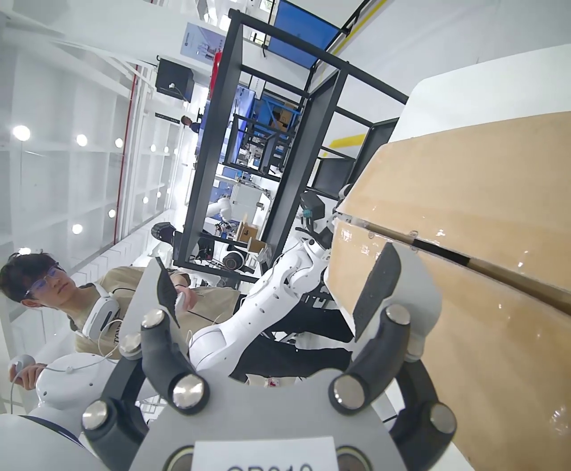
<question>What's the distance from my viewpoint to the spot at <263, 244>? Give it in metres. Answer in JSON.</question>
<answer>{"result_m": 0.992}</answer>
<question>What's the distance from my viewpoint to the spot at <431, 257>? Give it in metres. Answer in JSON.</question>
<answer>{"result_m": 0.187}</answer>
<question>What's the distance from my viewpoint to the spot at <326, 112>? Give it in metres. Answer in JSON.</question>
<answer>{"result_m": 0.673}</answer>
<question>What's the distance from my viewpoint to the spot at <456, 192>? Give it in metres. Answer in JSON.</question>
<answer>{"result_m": 0.183}</answer>
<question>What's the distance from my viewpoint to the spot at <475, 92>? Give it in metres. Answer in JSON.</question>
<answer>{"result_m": 0.358}</answer>
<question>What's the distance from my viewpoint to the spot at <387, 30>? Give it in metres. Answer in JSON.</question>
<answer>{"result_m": 1.820}</answer>
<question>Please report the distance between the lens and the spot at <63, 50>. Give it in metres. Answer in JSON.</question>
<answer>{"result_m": 2.911}</answer>
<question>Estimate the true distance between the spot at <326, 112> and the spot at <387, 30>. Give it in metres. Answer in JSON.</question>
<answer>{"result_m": 2.070}</answer>
